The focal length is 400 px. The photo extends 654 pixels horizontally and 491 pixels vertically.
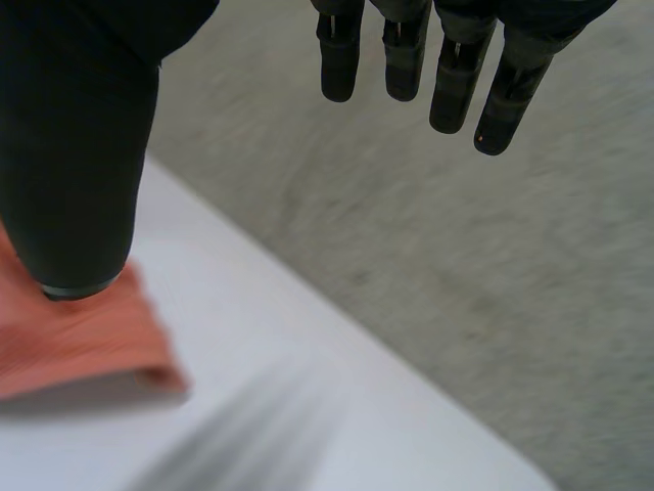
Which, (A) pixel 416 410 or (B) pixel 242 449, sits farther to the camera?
(A) pixel 416 410

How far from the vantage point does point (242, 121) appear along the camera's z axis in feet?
2.449

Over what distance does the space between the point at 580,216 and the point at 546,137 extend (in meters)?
0.125

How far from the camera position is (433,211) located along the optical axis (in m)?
0.648

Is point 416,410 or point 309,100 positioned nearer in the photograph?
point 416,410

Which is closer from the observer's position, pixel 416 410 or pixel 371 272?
pixel 416 410

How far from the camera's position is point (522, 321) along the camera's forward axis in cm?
61.8

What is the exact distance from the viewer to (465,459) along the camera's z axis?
530mm

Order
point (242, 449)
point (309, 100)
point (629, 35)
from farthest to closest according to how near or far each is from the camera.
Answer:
point (309, 100)
point (629, 35)
point (242, 449)

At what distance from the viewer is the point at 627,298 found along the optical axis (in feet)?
1.865

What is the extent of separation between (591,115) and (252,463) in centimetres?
61.4

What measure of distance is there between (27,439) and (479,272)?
1.908 ft

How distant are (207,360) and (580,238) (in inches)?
21.13

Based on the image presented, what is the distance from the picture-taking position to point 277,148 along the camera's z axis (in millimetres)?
728

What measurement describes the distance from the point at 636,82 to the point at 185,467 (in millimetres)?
699

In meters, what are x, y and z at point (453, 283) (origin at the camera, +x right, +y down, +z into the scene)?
(0.209, 0.067, 0.648)

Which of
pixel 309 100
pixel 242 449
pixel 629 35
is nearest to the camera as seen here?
pixel 242 449

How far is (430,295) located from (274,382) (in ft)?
1.065

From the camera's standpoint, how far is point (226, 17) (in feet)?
2.425

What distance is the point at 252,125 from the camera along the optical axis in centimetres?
74.1

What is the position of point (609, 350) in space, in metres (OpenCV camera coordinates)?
(0.418, 0.158, 0.582)

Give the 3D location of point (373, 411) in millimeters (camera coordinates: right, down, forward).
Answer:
(63, 213, 505)

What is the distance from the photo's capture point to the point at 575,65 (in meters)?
0.564
